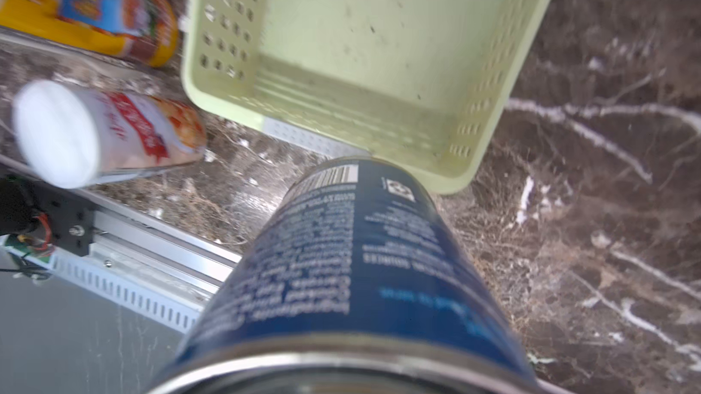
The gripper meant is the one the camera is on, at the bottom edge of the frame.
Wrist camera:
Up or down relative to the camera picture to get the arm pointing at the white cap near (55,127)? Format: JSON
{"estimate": "up"}
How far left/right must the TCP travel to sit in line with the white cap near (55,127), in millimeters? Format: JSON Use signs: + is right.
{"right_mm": -191}
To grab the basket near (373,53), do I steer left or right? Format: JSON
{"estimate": "right"}
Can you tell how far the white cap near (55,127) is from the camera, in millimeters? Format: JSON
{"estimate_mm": 192}
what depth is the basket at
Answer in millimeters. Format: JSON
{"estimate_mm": 253}
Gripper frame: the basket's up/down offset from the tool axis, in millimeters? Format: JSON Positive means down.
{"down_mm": -95}
